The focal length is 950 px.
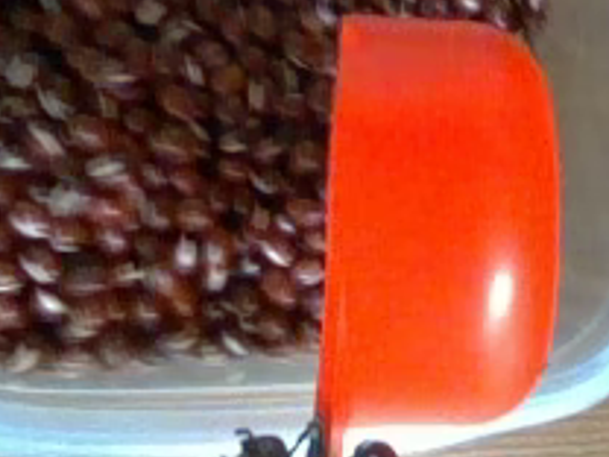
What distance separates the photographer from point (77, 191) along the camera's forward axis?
16.4cm

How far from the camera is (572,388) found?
175mm

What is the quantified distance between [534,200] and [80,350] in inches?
3.79

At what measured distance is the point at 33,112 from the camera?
163 millimetres

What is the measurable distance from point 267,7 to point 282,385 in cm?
7.2

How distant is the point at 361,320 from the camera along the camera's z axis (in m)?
0.095

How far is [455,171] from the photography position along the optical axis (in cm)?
9.4

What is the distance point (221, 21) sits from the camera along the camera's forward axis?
0.586ft

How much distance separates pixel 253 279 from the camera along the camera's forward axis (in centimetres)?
17.9

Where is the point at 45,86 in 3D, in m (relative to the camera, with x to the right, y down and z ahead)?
(-0.044, -0.024, 0.162)

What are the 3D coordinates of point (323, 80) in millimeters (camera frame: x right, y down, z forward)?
(4, -29, 187)

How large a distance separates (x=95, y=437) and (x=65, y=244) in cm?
3.4

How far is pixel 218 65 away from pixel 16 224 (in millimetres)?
47

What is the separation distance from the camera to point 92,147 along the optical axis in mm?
164

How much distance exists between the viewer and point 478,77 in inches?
3.93

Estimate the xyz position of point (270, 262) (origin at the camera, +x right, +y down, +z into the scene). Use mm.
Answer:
(-6, 6, 180)
